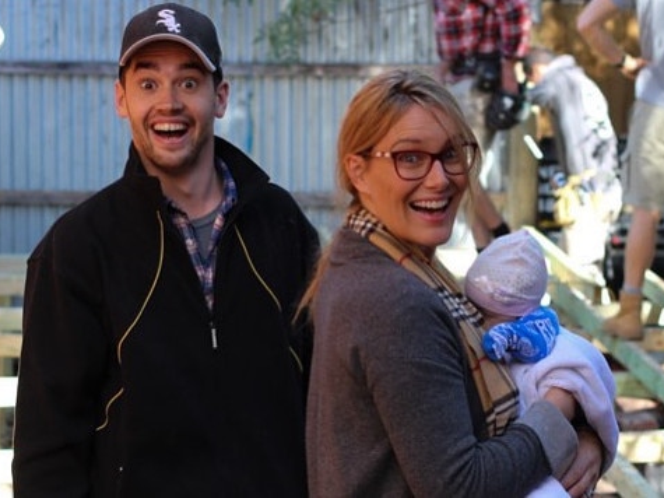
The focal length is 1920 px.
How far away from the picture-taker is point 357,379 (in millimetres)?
3164

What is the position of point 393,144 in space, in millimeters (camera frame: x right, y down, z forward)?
(106, -179, 3308)

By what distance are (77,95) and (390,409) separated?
10.1 meters

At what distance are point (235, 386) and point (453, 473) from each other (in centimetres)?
117

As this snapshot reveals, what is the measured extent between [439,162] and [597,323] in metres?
6.61

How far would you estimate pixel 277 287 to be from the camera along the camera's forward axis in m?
4.29

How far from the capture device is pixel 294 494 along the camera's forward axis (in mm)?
4180

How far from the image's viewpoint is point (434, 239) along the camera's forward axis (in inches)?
130

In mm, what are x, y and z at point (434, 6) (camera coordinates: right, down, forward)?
(632, -1501, 11896)

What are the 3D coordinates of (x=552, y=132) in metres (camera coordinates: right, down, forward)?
(1.49, -0.79, 12.97)

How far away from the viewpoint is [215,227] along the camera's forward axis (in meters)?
4.32

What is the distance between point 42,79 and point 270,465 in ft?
29.8

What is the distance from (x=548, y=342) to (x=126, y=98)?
1.41m

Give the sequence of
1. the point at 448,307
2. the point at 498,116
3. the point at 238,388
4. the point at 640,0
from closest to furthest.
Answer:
the point at 448,307 → the point at 238,388 → the point at 640,0 → the point at 498,116

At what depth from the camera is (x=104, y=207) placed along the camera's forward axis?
4260 millimetres

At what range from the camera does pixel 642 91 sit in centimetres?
928

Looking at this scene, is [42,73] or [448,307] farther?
[42,73]

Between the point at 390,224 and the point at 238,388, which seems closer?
the point at 390,224

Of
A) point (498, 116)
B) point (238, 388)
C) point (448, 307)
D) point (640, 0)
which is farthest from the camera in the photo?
point (498, 116)

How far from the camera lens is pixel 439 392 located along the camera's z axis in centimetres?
308

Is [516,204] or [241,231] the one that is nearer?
[241,231]

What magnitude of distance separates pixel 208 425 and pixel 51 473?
35cm

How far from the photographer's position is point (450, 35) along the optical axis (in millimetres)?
11435
